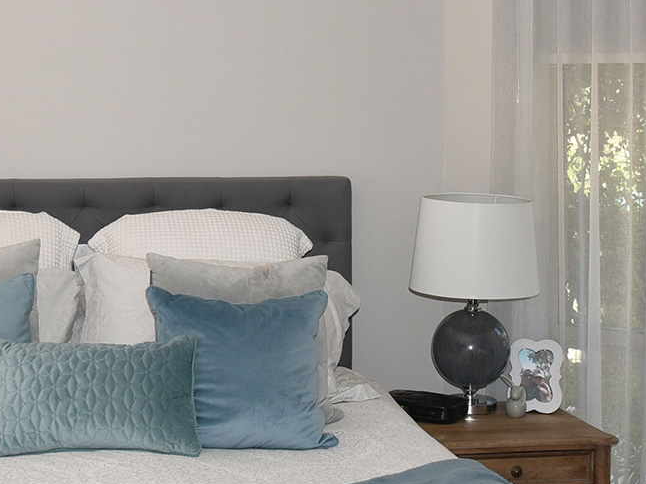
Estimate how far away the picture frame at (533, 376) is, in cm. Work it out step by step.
Edges: (542, 339), (542, 413)
Physical size ~ 23.1 cm
Apparent size = 413 - 339 = 74 px
Focal length ~ 1080 px
Distance = focal length * physical size / apparent size = 1080 * 23.1 / 74 = 337.1 cm
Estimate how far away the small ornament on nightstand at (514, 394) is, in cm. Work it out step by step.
Edges: (505, 374), (513, 418)
Physical size ~ 13.5 cm
Apparent size = sqrt((513 - 505)**2 + (418 - 374)**2) = 45 px
Distance = focal length * physical size / apparent size = 1080 * 13.5 / 45 = 324.0 cm
